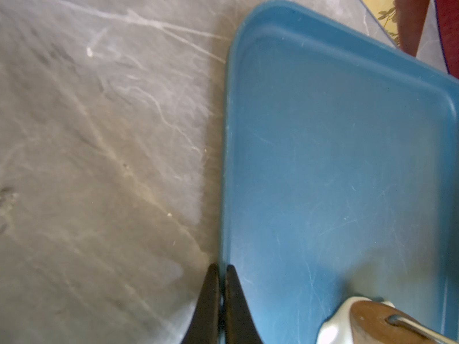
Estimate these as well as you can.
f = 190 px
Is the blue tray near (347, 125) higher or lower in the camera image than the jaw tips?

The blue tray near (347, 125) is higher in the camera image.

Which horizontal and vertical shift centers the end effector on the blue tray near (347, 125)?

About 87 millimeters to the right and 52 millimeters up.

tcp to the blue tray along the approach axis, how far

Around 65 millimeters to go.

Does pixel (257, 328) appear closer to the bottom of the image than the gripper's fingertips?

Yes.

